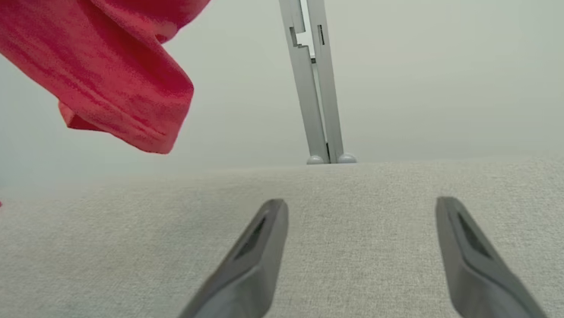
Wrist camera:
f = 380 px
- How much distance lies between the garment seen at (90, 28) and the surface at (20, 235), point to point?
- 32 cm
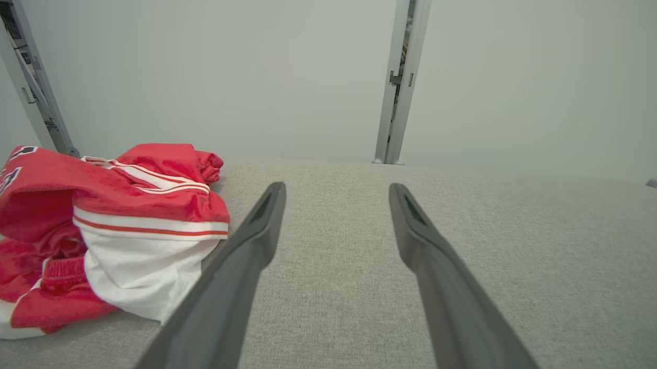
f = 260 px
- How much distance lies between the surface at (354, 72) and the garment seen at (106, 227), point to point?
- 64 cm
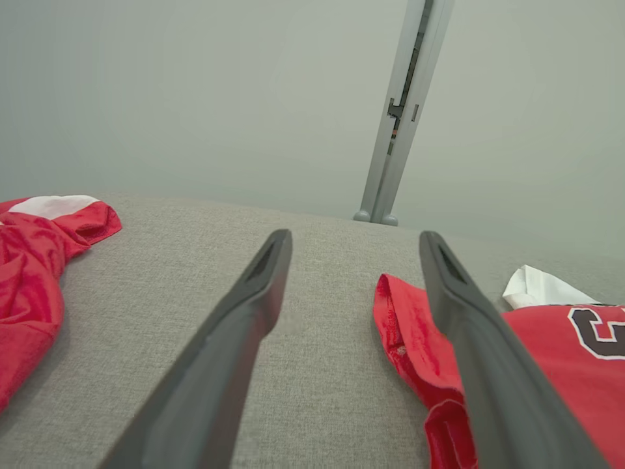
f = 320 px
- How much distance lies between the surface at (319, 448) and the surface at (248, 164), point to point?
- 60 cm
